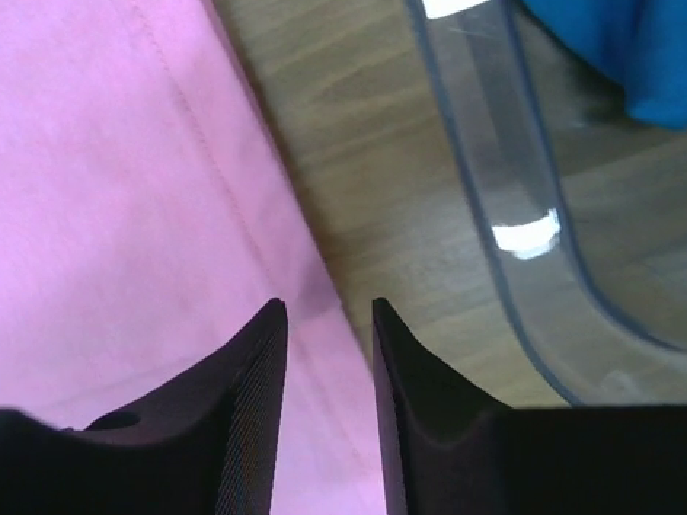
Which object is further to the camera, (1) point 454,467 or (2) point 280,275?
(2) point 280,275

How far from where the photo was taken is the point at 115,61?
0.16 m

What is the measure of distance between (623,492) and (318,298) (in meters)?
0.15

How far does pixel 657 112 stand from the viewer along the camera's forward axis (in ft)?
0.46

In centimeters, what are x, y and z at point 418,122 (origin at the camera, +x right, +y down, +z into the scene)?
(2.2, -3.9, 16.7)

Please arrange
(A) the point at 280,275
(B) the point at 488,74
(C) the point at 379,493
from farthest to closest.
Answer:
(C) the point at 379,493 → (A) the point at 280,275 → (B) the point at 488,74

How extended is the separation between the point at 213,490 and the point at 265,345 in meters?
0.04

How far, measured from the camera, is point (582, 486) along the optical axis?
1.25 inches

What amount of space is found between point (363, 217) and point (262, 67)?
2.06 inches

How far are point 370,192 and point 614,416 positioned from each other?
142mm

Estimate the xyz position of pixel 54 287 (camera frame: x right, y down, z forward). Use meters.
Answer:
(-0.090, 0.009, 0.180)

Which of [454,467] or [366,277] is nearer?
[454,467]

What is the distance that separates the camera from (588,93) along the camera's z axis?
0.16 metres

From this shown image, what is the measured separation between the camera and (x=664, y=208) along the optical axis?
0.575 feet

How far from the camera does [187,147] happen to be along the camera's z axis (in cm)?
16.8

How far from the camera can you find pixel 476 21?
7.9cm

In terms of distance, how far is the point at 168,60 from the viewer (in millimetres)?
160

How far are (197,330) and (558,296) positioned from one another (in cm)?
12.5

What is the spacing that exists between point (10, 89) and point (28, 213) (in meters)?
0.04

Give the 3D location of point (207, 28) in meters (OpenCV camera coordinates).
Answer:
(-0.038, -0.063, 0.157)

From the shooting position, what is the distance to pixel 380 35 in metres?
0.16

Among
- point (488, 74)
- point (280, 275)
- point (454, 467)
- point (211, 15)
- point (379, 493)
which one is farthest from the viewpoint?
point (379, 493)
